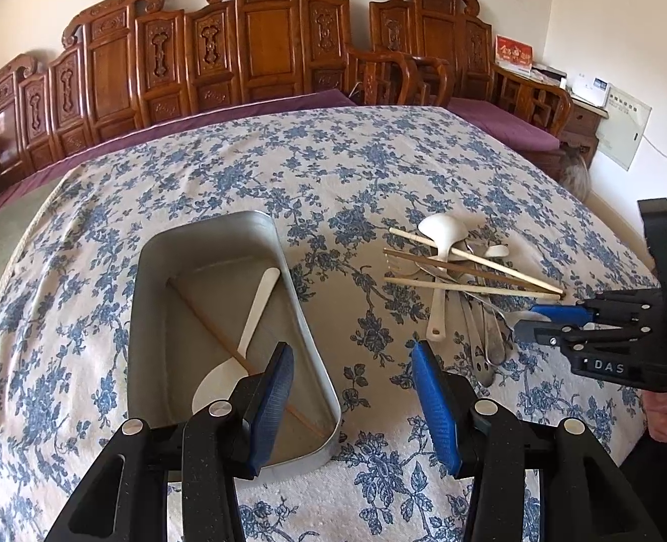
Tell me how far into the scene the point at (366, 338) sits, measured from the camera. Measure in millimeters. 238mm
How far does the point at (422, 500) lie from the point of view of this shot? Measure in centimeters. 14.9cm
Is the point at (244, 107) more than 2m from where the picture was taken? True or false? false
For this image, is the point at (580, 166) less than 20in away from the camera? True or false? false
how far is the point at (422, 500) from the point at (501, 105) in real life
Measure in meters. 1.704m
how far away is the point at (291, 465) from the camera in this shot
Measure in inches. 5.2in
